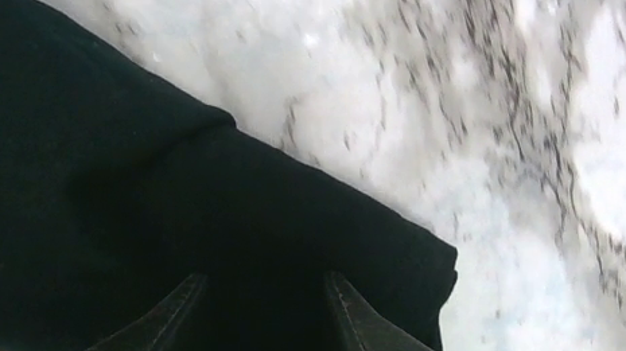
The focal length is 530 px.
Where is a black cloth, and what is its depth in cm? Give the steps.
Position in the image: (42, 186)
Opposite edges: (2, 349), (168, 84)
Span in pixels = sqrt((168 - 2)^2 + (349 - 84)^2) = 313 px
Real span: about 8.7 cm
Depth = focal length * real span / span in pixels = 530 * 8.7 / 313 = 14.7 cm
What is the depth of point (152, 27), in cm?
13.9
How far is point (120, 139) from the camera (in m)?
0.136
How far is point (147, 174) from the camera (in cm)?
14.0
